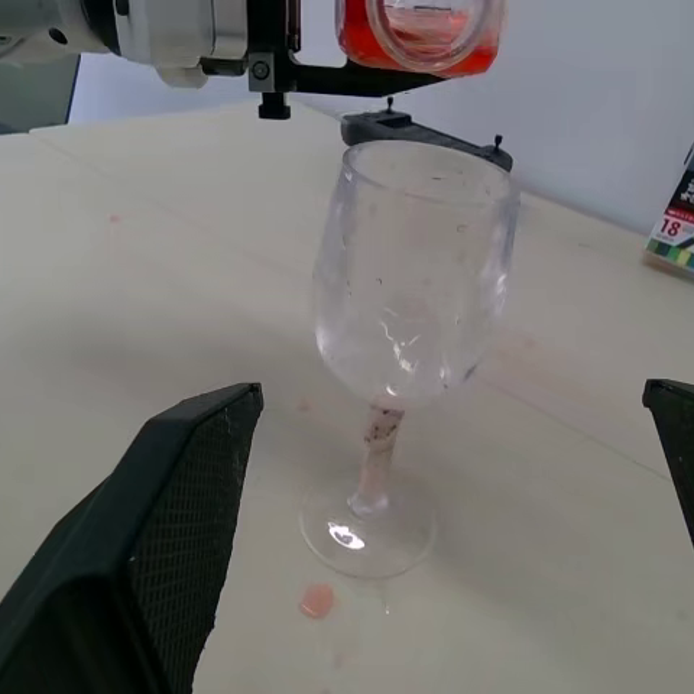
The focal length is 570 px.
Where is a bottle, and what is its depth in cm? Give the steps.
Position in the image: (386, 32)
Edge pixels: (339, 38), (499, 38)
Apparent size = 499 − 339 = 160 px
Actual size ≈ 6.1 cm
Depth = focal length × actual size / apparent size = 570 × 6.1 / 160 = 21.7 cm
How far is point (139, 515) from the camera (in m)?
0.061
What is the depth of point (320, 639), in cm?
22.4
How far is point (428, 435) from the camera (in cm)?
32.9
